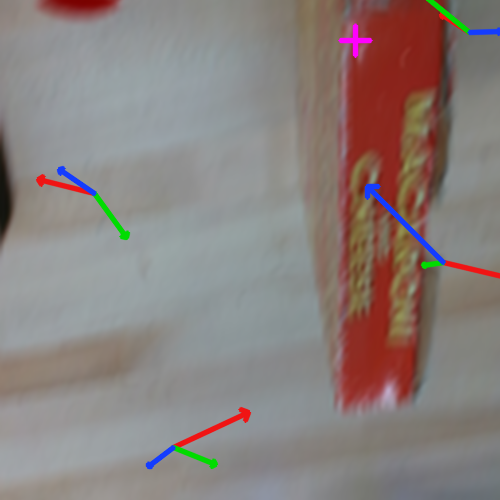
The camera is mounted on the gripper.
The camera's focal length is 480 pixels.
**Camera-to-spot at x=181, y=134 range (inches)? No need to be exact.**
13

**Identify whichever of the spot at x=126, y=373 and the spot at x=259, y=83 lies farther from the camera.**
spot at x=126, y=373

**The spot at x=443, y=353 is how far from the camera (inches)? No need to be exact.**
16

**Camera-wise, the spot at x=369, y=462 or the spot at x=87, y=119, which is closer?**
spot at x=87, y=119

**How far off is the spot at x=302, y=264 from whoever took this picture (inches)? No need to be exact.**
14

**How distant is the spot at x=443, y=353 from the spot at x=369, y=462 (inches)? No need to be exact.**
4

